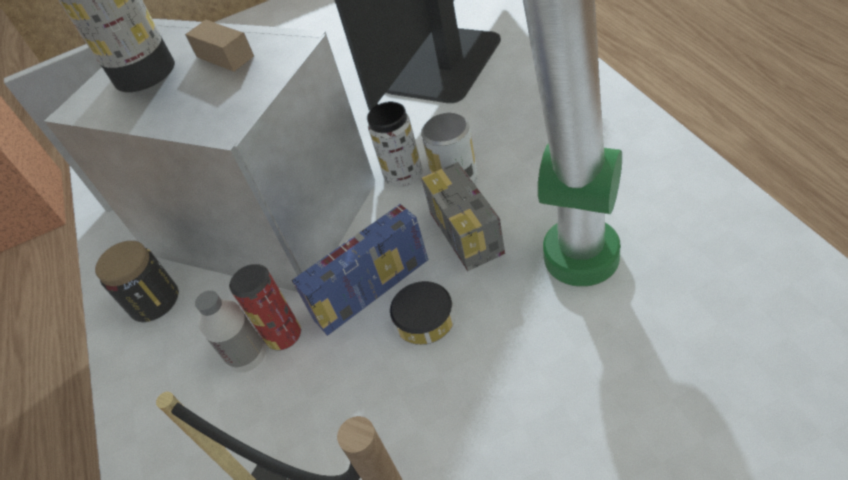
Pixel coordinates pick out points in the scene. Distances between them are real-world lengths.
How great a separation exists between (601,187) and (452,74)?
563 millimetres

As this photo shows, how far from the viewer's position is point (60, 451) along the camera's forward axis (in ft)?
5.898

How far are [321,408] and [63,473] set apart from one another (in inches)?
49.98

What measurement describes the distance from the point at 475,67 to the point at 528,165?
0.922 feet

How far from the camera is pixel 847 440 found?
0.716 m

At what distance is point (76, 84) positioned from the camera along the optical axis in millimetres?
1029

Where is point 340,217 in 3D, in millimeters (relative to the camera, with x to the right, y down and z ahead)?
(-128, -34, 1028)

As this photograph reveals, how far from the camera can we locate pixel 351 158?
102.6cm

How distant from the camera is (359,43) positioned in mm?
1020

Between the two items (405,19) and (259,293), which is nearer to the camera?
(259,293)

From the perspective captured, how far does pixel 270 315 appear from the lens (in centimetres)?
86.7

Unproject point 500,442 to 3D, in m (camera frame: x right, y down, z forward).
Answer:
(0.089, 0.237, 0.785)

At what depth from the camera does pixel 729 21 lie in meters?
2.469

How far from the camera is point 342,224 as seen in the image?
103.7 cm

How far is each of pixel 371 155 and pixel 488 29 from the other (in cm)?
39.9

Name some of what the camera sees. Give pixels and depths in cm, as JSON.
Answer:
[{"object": "jar", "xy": [137, 281], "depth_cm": 94.4}, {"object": "box", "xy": [464, 216], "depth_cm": 92.1}]

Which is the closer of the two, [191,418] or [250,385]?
[191,418]

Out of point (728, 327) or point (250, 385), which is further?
point (250, 385)
